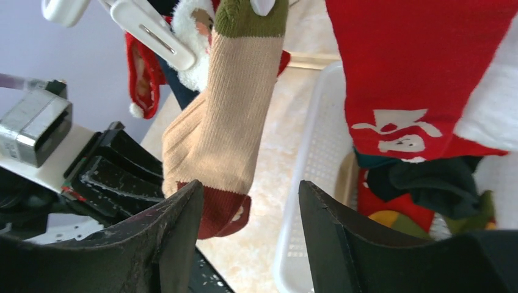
What is the lateral distance, with direction, from the gripper tips to the tan ribbed sock seen at column 218, row 162?
(A) 2.1 centimeters left (B) 2.1 centimeters right
A
How much reach is still needed along the approach axis to get level with the tan ribbed sock seen at column 218, row 162?
1.8 centimeters
Can you tell how far the basket seen at column 326, row 144 is from the camera?
(A) 21.3 centimeters (B) 42.1 centimeters (C) 10.8 centimeters
B
Looking at the image, is the basket seen at column 326, row 144 situated on the gripper's left or right?
(A) left (B) right
B
